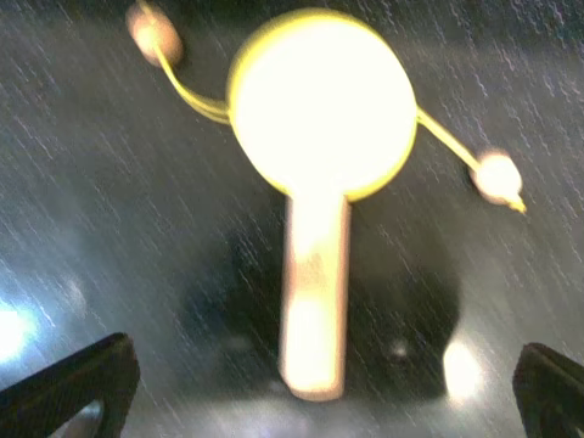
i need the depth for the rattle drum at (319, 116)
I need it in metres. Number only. 0.11
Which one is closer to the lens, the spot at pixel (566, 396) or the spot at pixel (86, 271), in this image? spot at pixel (566, 396)
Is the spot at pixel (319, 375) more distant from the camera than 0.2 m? no
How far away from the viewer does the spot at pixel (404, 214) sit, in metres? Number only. 0.12
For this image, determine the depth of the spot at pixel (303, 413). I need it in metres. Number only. 0.12
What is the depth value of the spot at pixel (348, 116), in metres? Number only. 0.11
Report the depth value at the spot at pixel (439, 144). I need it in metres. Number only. 0.12
